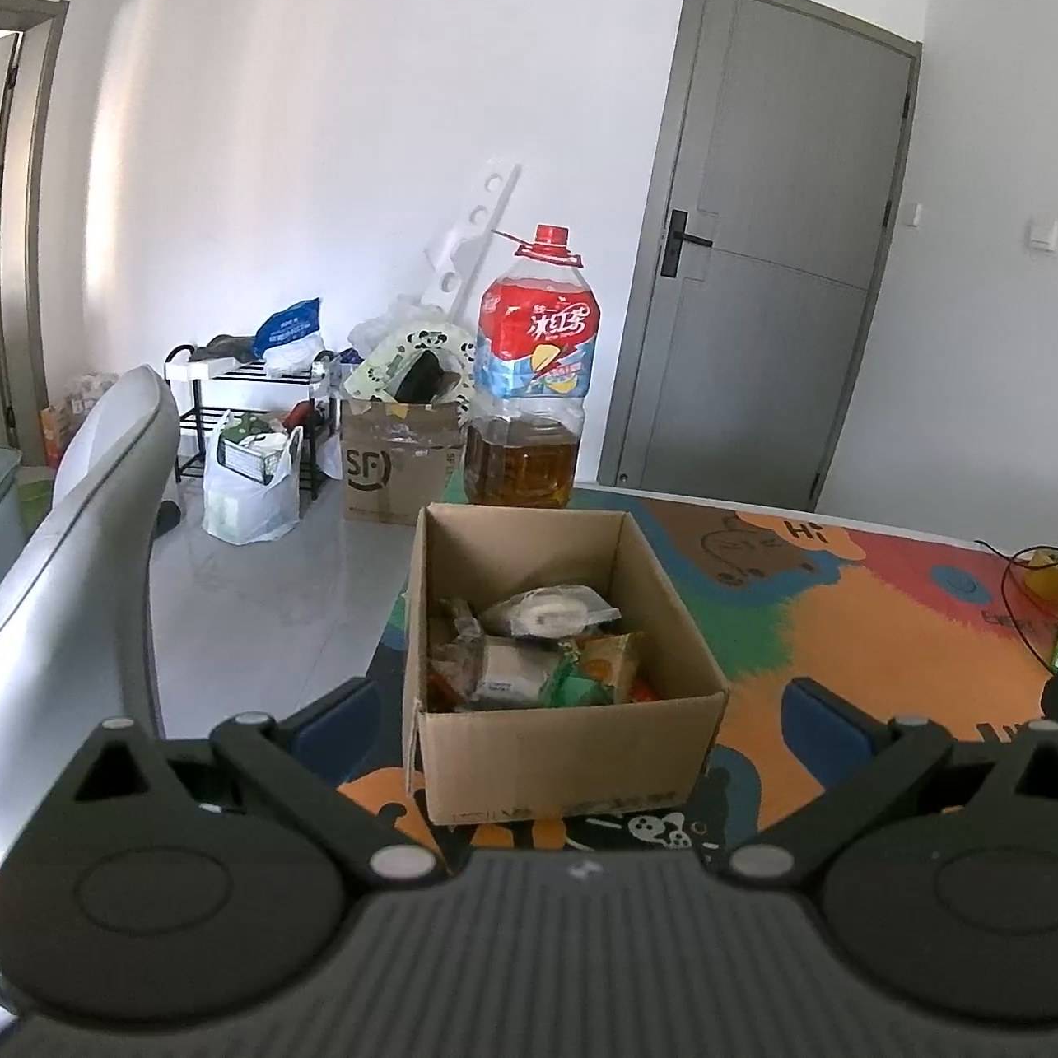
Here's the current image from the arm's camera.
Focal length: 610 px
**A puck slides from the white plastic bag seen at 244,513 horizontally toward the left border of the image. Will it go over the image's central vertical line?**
no

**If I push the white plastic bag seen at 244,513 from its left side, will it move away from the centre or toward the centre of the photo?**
toward the centre

